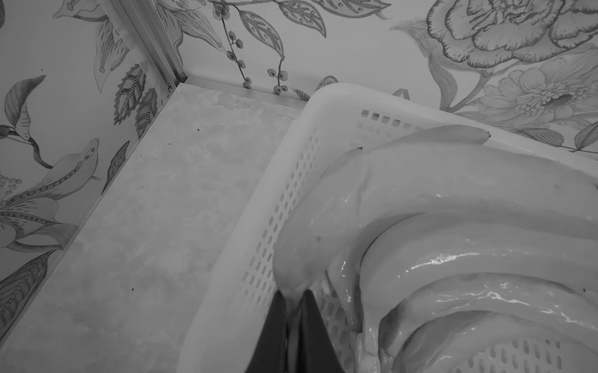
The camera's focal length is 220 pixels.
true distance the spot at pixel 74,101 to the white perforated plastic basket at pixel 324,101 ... 306 mm
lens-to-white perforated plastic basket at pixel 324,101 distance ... 210 mm
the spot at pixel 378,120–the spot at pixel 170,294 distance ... 272 mm
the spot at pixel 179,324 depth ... 224 mm
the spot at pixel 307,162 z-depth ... 216 mm
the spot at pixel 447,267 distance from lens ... 149 mm
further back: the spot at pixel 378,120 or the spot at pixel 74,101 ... the spot at pixel 74,101
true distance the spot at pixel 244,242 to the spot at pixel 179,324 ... 143 mm
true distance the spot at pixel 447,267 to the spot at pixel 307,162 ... 132 mm
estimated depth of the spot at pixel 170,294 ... 234 mm
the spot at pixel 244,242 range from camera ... 152 mm
